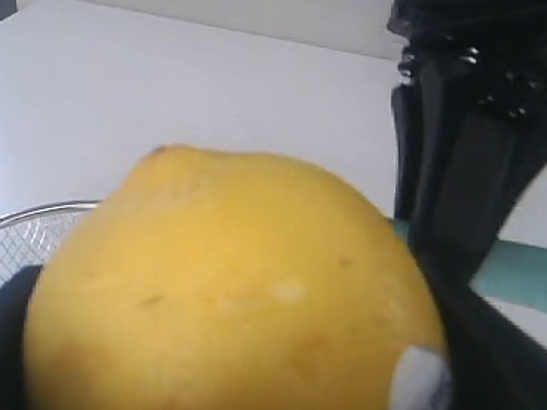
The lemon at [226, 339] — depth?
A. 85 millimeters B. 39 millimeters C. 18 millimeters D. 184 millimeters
A
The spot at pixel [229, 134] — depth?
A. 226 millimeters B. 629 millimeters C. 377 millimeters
B
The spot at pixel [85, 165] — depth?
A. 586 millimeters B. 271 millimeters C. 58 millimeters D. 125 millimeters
A
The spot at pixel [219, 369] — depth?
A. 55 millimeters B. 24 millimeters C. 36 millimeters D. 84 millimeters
D
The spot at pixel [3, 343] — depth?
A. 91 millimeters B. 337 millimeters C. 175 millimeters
A
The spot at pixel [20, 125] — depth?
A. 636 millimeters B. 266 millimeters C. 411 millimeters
A
